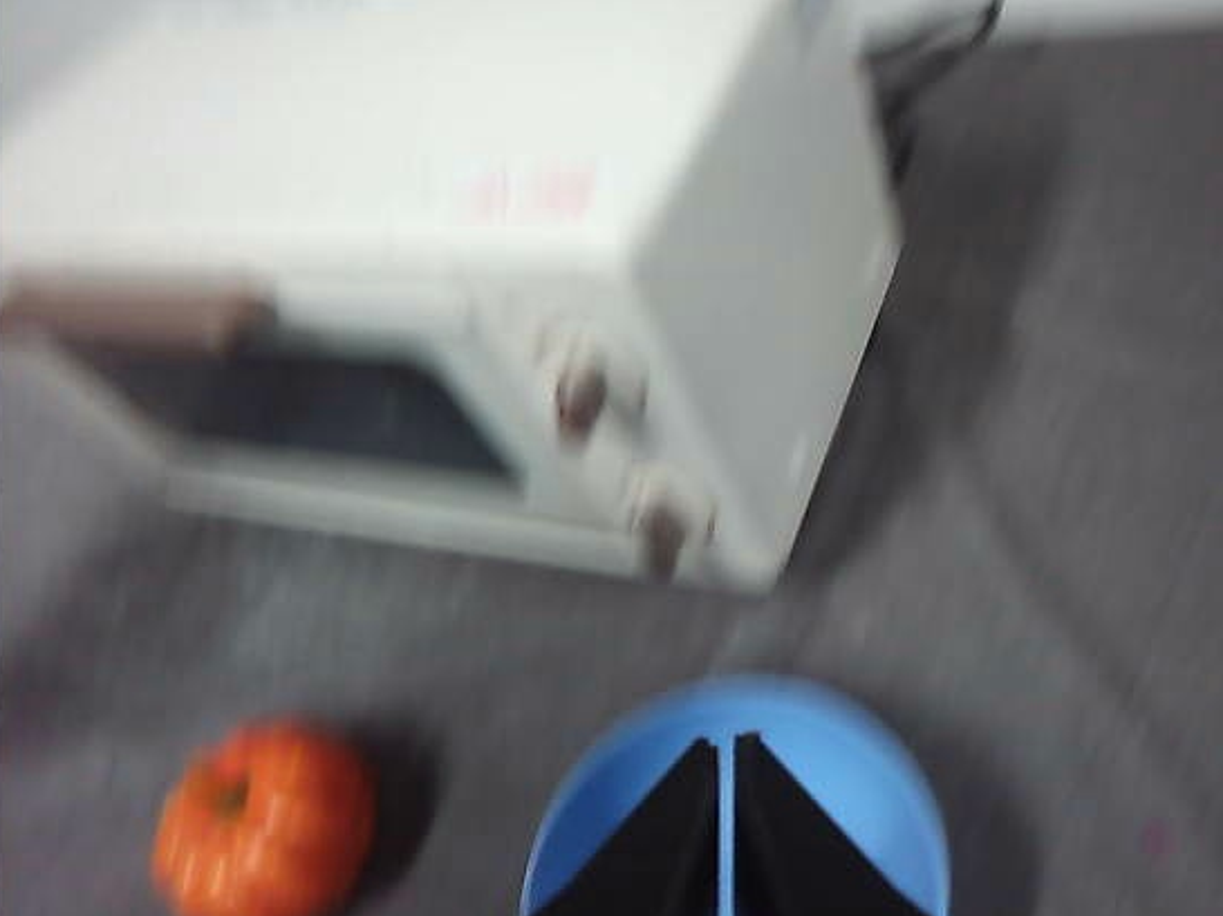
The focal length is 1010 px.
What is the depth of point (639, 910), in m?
0.082
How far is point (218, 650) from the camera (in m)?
0.500
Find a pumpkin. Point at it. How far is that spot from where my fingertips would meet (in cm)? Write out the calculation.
Where the fingertips would meet: pixel (729, 770), depth ≈ 12.3 cm
Pumpkin: pixel (267, 820), depth ≈ 36.8 cm
Forward = object depth − fingertip depth = 36.8 − 12.3 = 24.5 cm
Right of the fingertips ≈ -16.5 cm
Down from the fingertips ≈ 7.7 cm
Straight-line distance = √(forward² + right² + down²) = √(24.5² + (-16.5)² + 7.7²) = 30.5 cm
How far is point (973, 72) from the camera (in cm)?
60.9
